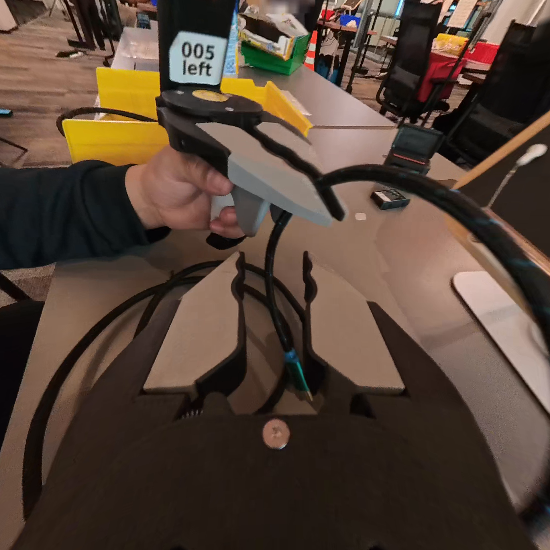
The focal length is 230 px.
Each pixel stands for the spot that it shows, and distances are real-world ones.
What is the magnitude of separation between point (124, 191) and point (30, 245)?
11.0 centimetres

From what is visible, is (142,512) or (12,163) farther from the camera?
(12,163)

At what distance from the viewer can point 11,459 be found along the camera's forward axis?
0.493 ft

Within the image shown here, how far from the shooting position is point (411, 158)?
1.332ft

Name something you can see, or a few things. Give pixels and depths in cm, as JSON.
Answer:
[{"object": "small black switch box", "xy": [390, 198], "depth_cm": 39.4}]

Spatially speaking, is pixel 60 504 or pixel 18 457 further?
pixel 18 457

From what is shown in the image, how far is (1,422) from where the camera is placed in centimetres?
24.1

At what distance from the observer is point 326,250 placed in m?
0.31

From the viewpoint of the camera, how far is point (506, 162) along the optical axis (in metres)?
0.22

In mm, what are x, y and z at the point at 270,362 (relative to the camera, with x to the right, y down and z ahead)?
(-4, 80, 209)

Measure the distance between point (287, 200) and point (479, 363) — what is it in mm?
265

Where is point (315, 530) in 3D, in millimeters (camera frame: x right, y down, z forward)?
(7, 42, 38)

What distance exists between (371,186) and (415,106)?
89.99 inches

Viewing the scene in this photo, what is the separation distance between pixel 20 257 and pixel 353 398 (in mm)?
334

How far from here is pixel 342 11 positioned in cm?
349.2

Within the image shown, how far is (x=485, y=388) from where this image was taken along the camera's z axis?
218 mm

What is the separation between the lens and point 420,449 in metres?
0.05

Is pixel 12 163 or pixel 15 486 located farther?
pixel 12 163
